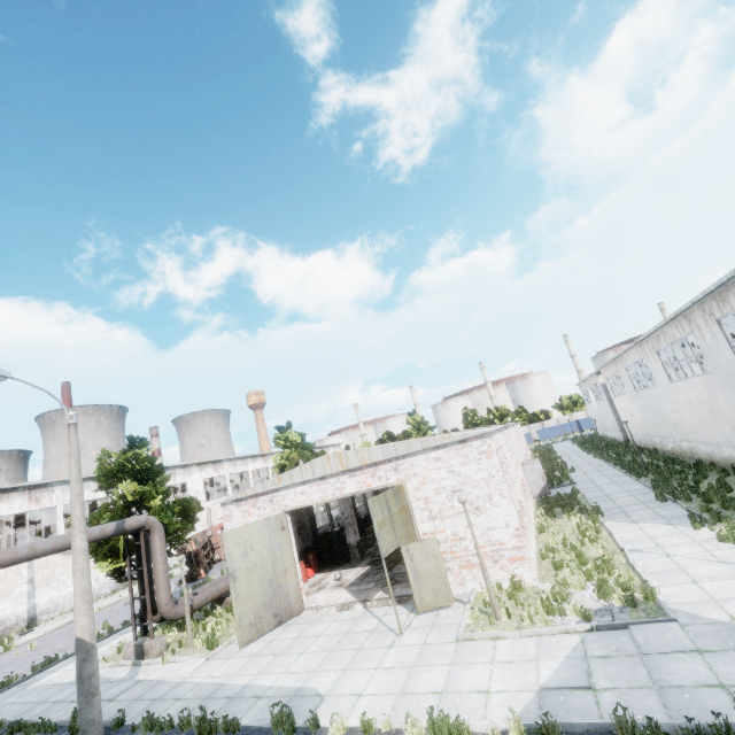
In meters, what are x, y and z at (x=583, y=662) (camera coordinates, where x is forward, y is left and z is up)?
(7.65, -4.51, -6.13)

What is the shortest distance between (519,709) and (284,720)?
16.5ft

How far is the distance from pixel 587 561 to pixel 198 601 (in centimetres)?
1608

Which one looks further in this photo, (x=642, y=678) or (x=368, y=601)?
(x=368, y=601)

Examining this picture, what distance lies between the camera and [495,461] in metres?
12.7

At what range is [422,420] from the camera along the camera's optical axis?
65250 mm

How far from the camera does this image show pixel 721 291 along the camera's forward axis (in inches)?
564

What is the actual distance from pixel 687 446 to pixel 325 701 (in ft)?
84.6

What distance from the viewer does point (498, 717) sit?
686 cm

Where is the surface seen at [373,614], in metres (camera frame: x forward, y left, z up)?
(12.87, -0.22, -8.67)

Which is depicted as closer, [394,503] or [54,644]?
[394,503]

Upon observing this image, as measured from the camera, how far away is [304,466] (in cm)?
1541

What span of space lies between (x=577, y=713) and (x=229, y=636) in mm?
12948

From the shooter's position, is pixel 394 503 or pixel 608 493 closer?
pixel 394 503

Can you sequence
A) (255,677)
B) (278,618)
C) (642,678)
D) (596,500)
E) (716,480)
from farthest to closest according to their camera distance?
(596,500) → (716,480) → (278,618) → (255,677) → (642,678)

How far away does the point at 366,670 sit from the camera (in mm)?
9578

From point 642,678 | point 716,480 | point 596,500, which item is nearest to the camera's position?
point 642,678

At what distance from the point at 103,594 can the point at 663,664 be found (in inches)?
1491

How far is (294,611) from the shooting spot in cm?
1457

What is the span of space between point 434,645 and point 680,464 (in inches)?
859

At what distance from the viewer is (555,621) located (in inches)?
371

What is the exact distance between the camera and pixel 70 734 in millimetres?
10211

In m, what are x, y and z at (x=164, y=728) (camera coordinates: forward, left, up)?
(9.37, 5.17, -9.21)
